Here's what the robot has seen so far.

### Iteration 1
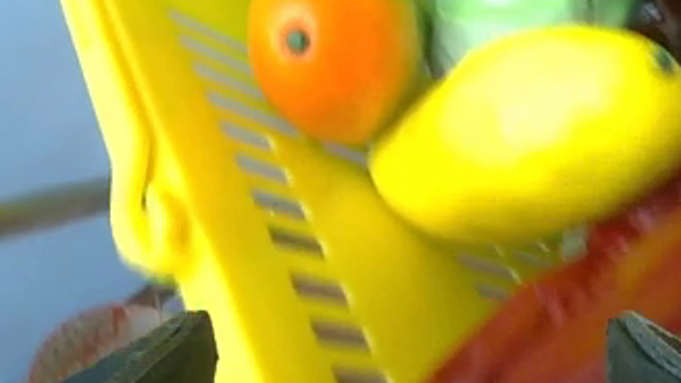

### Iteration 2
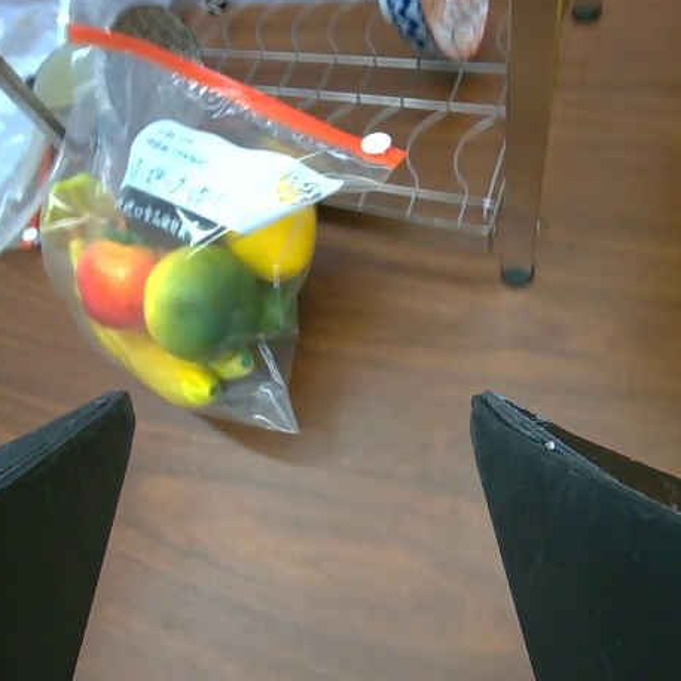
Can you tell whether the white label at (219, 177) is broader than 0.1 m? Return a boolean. false
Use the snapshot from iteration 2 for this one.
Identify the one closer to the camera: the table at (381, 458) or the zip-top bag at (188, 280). the zip-top bag
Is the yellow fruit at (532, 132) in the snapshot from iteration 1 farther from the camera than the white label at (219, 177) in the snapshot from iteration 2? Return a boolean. false
